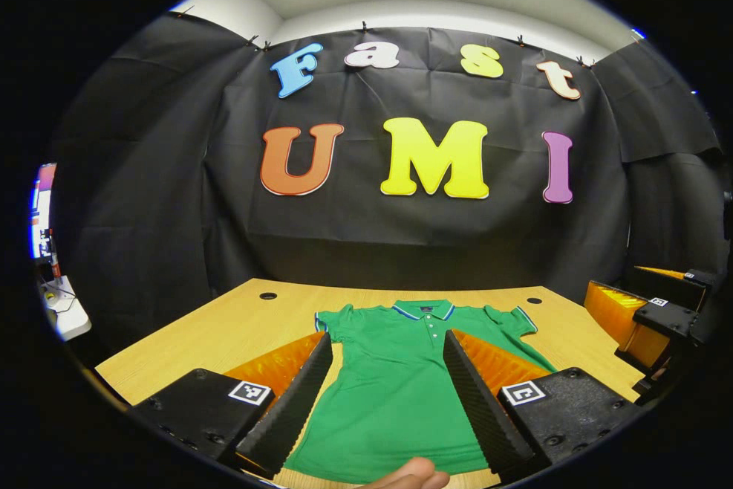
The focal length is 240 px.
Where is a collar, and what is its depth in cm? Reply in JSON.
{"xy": [408, 308], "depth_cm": 59.4}
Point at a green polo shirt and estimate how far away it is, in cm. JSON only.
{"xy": [388, 417], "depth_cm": 23.2}
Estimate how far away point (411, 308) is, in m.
0.595
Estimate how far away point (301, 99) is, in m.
0.722
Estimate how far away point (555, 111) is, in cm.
66.9
